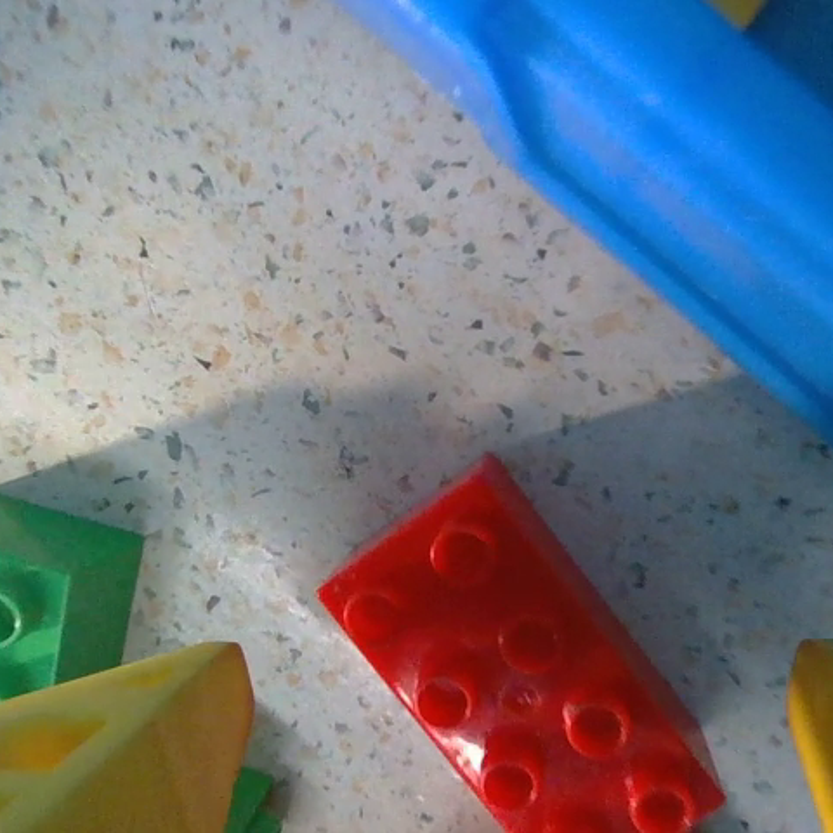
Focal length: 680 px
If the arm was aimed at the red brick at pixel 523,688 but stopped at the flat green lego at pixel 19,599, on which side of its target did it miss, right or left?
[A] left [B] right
[A] left
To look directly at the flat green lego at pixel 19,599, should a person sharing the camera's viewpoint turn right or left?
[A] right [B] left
[B] left
